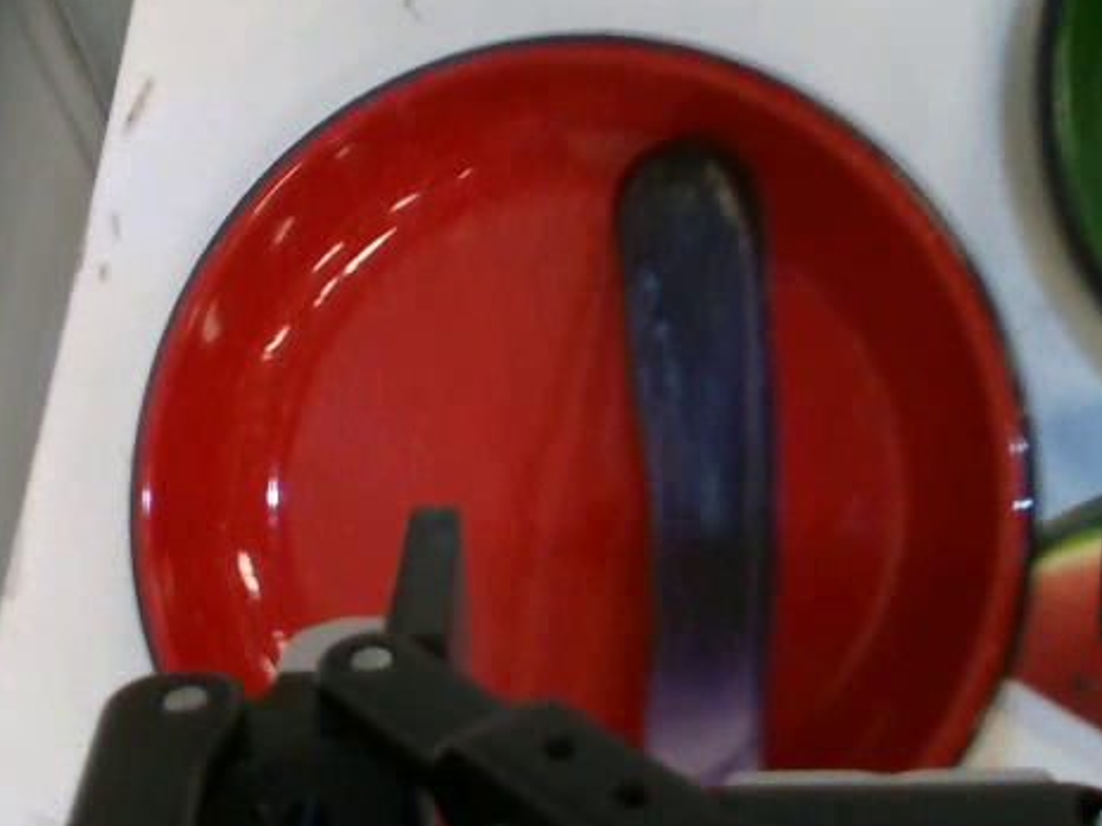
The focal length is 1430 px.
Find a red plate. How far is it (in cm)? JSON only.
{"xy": [393, 340], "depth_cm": 43.1}
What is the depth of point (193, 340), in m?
0.42
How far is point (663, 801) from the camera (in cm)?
10.0
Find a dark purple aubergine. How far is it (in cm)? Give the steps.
Position in the image: (687, 207)
Endpoints: (645, 464), (773, 457)
Size in the image = sqrt((773 - 645)^2 + (464 - 457)^2) = 128 px
True size ≈ 3.2 cm
Depth = focal length * true size / size in the image = 1430 * 3.2 / 128 = 35.8 cm
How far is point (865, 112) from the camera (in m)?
0.40
